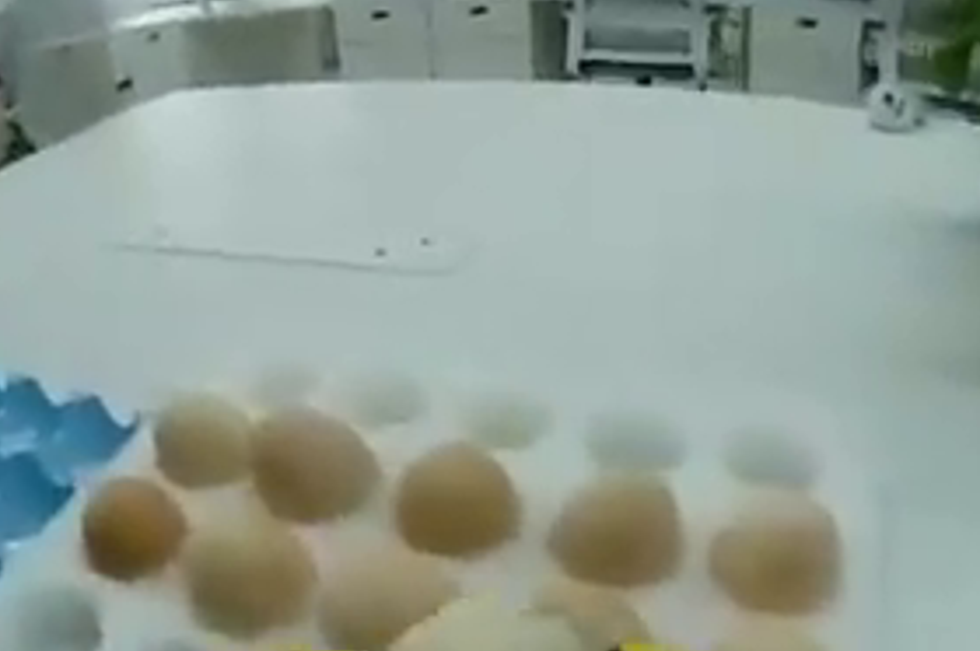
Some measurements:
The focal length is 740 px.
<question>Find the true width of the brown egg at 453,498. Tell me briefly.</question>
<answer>Edge to edge, the brown egg at 453,498 spans 40mm.</answer>
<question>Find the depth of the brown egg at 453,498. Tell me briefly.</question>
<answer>The brown egg at 453,498 is at a depth of 228mm.</answer>
